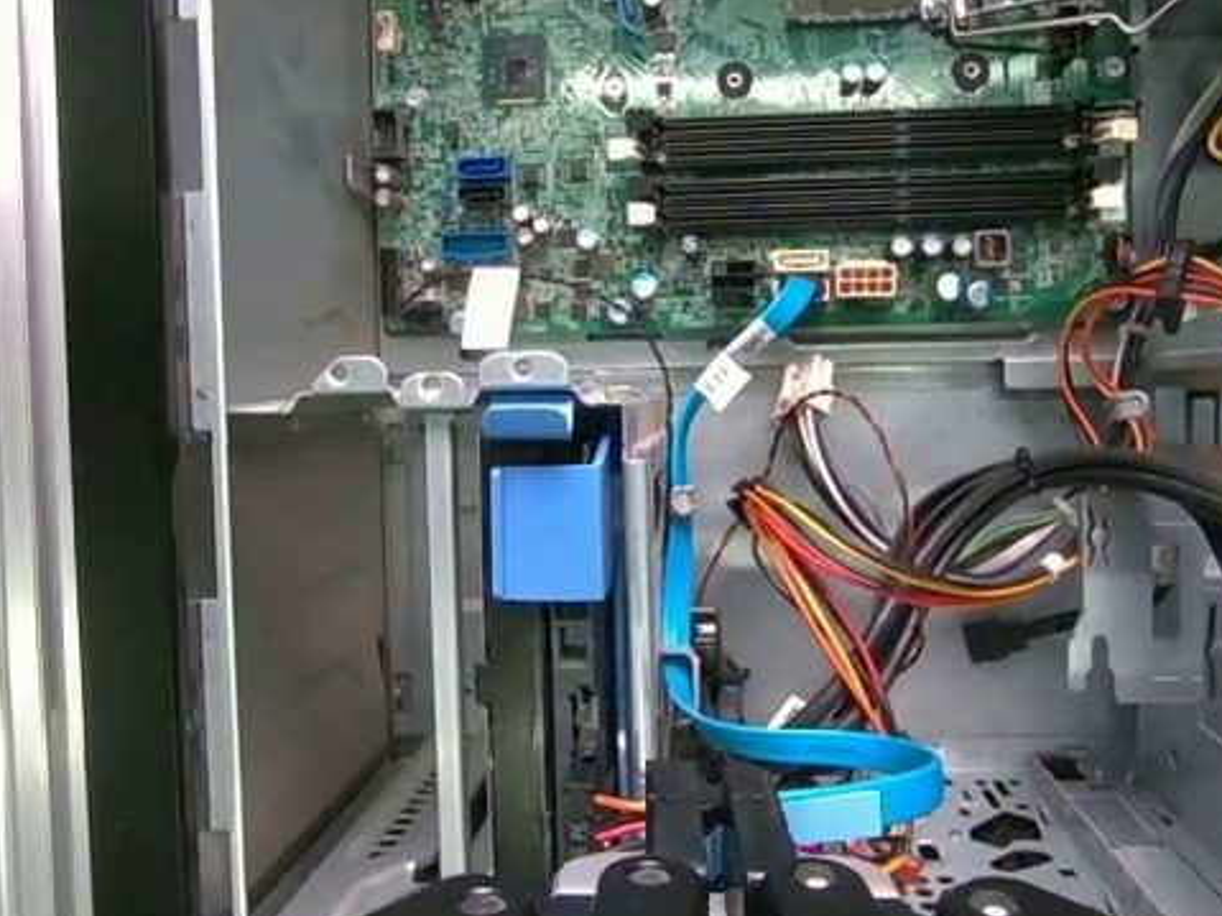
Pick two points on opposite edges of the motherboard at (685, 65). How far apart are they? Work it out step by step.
Physical size ≈ 24.4 cm
Edge pixels: (376, 65), (1133, 65)
Size in pixels = 1133 − 376 = 757 px
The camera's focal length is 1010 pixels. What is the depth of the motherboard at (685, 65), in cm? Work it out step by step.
Depth = focal length × physical size / size in pixels = 1010 × 24.4 / 757 = 32.6 cm
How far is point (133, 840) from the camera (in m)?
0.187
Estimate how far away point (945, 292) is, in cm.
31.6
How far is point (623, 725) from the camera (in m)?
0.205
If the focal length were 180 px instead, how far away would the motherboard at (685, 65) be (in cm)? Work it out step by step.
Depth = focal length × physical size / size in pixels = 180 × 24.4 / 757 = 5.8 cm
